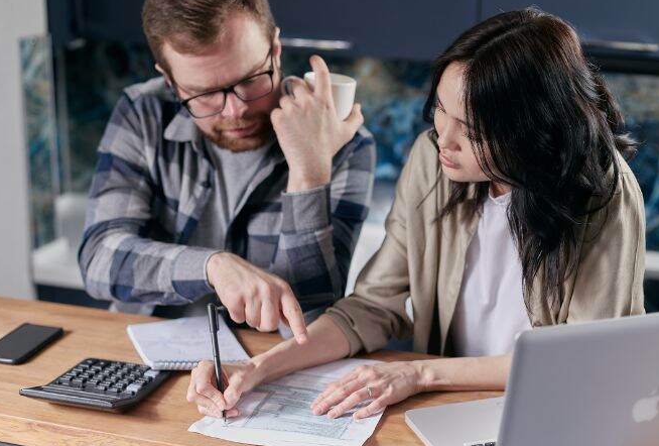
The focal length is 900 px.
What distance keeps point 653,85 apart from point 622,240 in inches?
53.9

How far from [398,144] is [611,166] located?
149 centimetres

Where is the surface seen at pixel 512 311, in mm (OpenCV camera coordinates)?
(327, 158, 1613)

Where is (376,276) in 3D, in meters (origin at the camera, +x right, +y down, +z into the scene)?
(0.09, 0.10, 1.66)

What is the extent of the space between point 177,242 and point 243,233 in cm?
14

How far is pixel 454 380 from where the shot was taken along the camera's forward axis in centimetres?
141

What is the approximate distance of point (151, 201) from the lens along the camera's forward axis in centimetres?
189

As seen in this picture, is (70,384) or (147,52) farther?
(147,52)

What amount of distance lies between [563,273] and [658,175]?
1.39 metres

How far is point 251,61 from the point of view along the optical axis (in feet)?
5.57

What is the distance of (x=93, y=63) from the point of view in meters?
3.11

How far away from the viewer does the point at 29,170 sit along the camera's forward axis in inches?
104

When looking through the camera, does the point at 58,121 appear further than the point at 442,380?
Yes

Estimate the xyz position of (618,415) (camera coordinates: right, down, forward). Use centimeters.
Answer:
(33, 22, 104)

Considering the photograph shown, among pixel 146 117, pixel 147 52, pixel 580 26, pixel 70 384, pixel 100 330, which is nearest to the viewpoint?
pixel 70 384

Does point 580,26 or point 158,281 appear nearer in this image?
point 158,281

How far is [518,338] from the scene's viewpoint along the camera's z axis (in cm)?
98

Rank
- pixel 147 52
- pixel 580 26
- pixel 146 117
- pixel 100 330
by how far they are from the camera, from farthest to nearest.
pixel 147 52 > pixel 580 26 > pixel 146 117 > pixel 100 330

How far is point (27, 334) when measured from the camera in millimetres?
1541

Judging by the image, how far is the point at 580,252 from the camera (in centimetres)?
146

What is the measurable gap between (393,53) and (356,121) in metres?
0.69

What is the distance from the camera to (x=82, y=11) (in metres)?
2.71

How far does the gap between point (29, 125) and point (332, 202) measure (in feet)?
4.22
